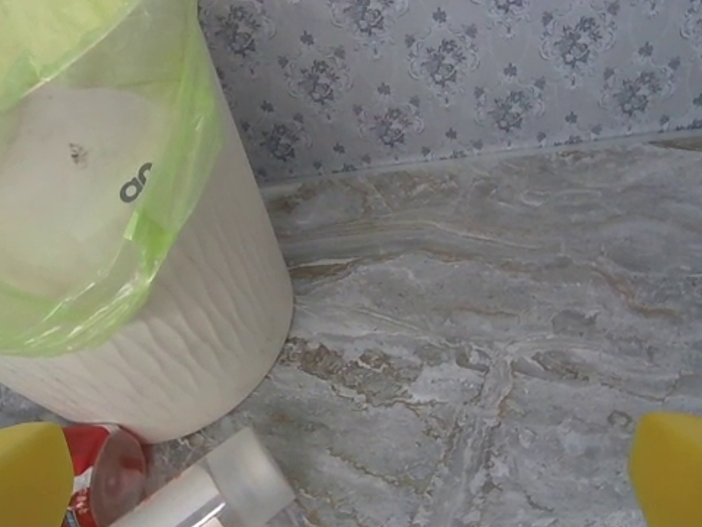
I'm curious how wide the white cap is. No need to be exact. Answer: 36 mm
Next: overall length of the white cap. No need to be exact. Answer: 55 mm
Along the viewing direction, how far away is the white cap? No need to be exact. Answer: 359 mm
